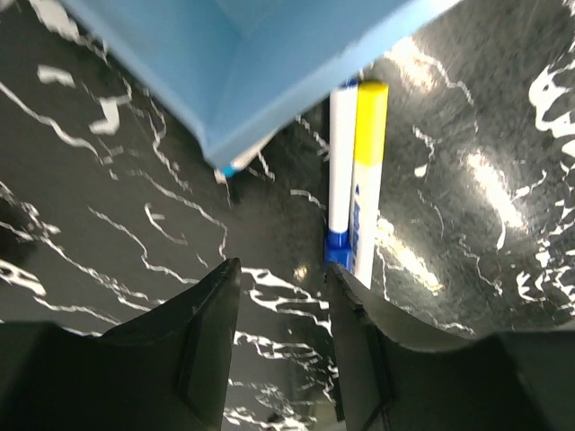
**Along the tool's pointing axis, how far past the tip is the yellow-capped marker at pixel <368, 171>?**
Approx. 2.8 centimeters.

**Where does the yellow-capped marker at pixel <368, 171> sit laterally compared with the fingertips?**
Probably 3.5 centimeters to the right.

